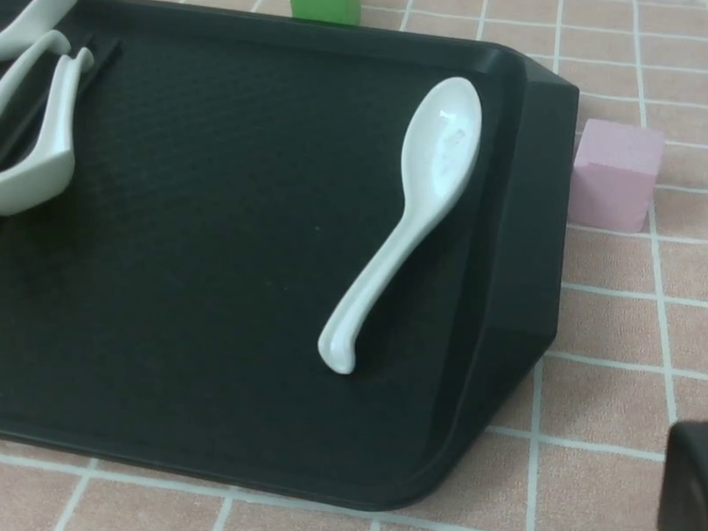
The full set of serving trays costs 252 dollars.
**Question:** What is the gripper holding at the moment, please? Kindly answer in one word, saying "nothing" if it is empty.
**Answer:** Nothing

**Question:** Tell me the distance from the viewpoint to the point at (121, 3). Measure in mm.
**Answer:** 480 mm

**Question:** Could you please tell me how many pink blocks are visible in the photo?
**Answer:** There is one pink block.

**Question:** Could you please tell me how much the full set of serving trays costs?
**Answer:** 252 dollars

**Question:** need distance the large black rectangular tray at (194, 312) to the point at (340, 132)
Measure in mm.
**Answer:** 139 mm

**Question:** camera to the large black rectangular tray at (194, 312) distance pls
Measure in mm.
**Answer:** 324 mm

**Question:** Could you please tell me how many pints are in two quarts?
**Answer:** Four pints

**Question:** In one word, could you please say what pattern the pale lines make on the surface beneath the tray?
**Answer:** Grid

